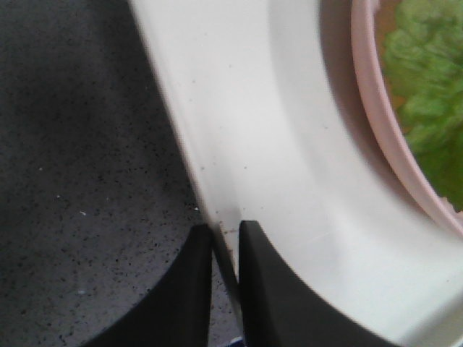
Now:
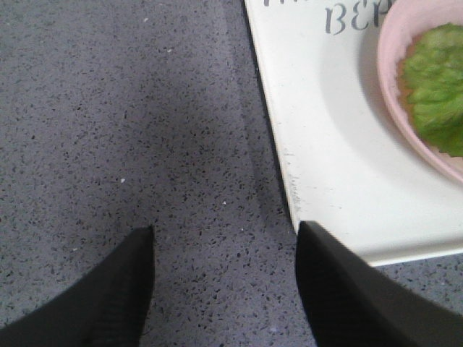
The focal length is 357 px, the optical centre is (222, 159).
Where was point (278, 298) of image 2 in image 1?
[89, 260]
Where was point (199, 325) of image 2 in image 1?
out of view
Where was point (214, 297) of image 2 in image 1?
[18, 264]
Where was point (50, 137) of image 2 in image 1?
out of view
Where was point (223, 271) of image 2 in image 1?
[30, 237]
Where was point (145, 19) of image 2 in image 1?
out of view
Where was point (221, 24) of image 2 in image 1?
out of view
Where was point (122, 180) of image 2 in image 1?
out of view
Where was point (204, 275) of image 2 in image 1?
[8, 242]
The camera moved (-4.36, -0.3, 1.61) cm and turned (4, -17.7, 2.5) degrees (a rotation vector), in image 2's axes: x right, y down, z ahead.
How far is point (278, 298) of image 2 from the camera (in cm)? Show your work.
Match in image 1: (89, 260)
Lens distortion: small
Without the rotation = (89, 260) rotated by (-4, 17.7, -2.5) degrees = (208, 284)
Disparity in x = 208 − 278 = -70 px
Pixels from centre = 208 − 222 = -14 px
Depth = (focal length × move right − pixels from centre × move ahead) ÷ disparity = (357 × (-4.36) − (-14) × 1.61) ÷ (-70) = (-1556.52 − (-22.54)) ÷ (-70) = -1533.98 ÷ (-70) = 21.9 cm
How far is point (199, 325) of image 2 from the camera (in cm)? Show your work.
Match in image 1: out of view, so can't triangulate
Depth ≈ 21.8 cm
